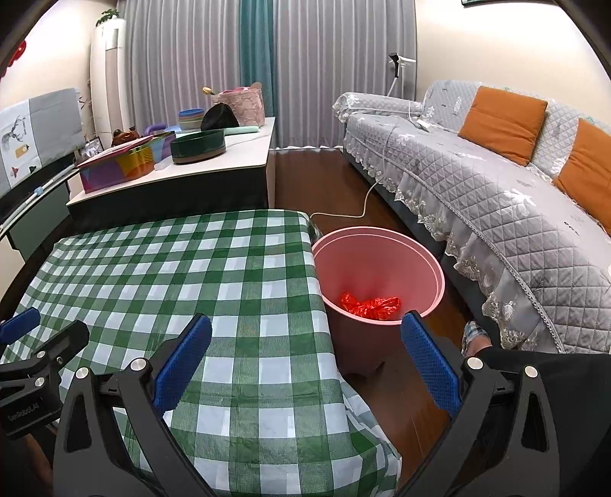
Estimate how far the point at column 479, row 316 lies from the point at column 431, row 186 in the physical scene.
43.6 centimeters

which is nearer, the point at column 479, row 316 or the point at column 292, row 176
The point at column 479, row 316

What's the depth of the point at column 189, row 166 in this frame?
45.8 centimeters

If I drew a straight line from the point at column 189, row 166 to the point at column 299, row 52, how long would it be?
199.4 centimeters

Which one is less deep in the scene, the point at column 299, row 52 or the point at column 267, row 428?
The point at column 267, row 428

How far would I have to move to get from the point at column 267, row 428 to the point at column 204, row 422 in a straight line?
6.1 centimeters

Need to know if the point at column 431, row 186 is further from the camera than the point at column 204, row 422. Answer yes or no.
Yes

